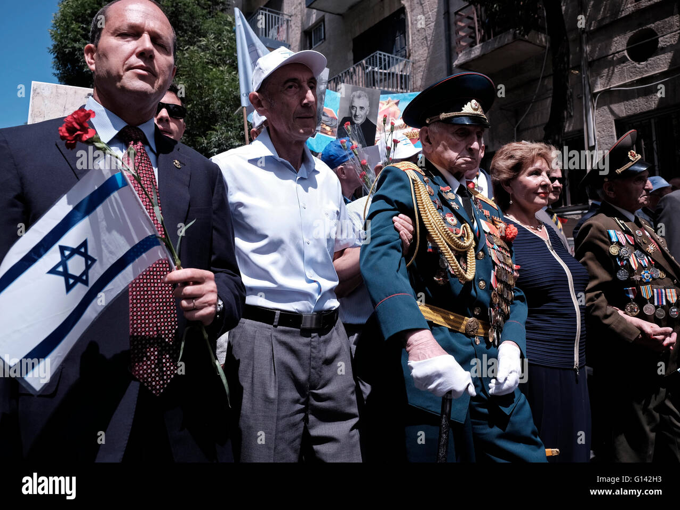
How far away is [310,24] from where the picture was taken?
18.6 metres

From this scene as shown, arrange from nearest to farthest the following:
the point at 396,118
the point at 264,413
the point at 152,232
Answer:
the point at 152,232
the point at 264,413
the point at 396,118

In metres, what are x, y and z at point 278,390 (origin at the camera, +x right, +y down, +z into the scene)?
(-0.24, 0.53, 2.15)

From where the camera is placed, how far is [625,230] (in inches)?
145

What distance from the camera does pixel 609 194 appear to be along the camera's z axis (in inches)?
153

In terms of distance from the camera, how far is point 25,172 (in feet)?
5.04

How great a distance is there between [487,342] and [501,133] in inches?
391

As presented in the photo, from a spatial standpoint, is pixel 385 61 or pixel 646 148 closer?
pixel 646 148

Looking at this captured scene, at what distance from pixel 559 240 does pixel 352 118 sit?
2.74 m

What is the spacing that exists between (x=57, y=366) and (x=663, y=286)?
3549mm

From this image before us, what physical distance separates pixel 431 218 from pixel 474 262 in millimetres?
279

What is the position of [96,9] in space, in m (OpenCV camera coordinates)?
(-6.68, -6.72, 14.99)

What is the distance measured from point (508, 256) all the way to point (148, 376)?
1758mm

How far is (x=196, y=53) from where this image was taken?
14451mm

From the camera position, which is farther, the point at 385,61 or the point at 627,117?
the point at 385,61

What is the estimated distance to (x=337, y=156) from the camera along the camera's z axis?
4055 mm

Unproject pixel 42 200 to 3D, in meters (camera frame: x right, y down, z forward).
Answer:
(-0.84, -0.15, 1.54)

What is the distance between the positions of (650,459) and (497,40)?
934 centimetres

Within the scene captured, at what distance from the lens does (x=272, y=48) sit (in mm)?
18196

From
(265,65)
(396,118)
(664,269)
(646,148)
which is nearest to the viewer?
(265,65)

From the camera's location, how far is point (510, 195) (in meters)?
3.53

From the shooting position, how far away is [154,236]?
5.39ft

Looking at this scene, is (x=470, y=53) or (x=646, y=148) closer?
(x=646, y=148)
